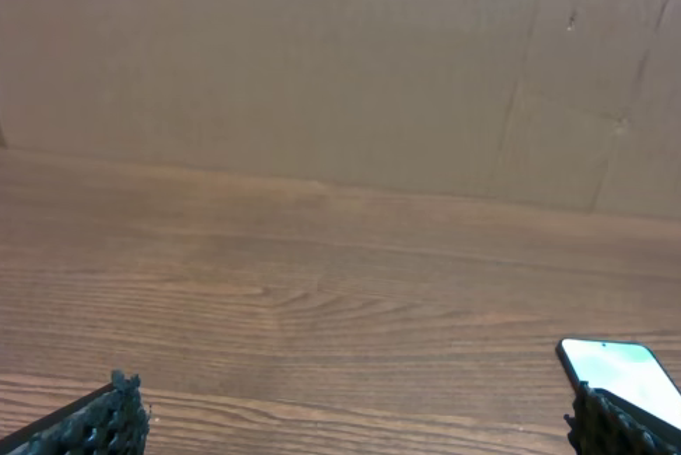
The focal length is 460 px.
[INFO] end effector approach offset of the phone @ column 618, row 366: 20.1 cm
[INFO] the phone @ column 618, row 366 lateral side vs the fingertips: right
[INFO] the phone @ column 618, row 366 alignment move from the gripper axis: 19.7 cm to the right, then 16.4 cm down
